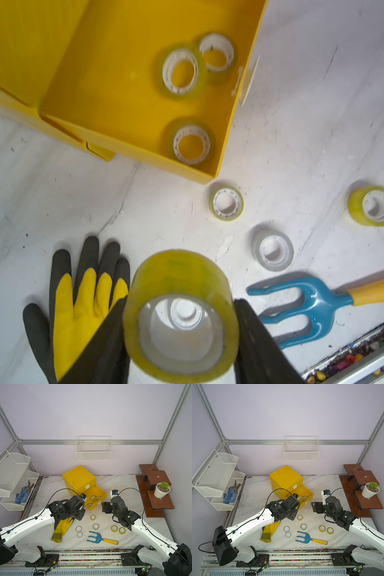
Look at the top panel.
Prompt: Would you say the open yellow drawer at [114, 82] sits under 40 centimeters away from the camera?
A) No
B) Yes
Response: B

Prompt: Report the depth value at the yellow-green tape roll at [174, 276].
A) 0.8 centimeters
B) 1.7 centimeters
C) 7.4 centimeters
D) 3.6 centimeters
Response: C

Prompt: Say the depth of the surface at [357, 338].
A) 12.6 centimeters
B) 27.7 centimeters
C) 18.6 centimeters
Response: B

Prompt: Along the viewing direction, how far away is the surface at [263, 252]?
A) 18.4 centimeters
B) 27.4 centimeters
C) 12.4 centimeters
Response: B

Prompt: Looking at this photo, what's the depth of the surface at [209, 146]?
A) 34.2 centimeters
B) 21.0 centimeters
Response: B

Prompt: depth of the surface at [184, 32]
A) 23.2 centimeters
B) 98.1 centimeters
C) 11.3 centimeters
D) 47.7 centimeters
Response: A

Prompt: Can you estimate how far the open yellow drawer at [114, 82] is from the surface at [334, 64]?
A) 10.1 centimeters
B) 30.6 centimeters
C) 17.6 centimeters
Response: B

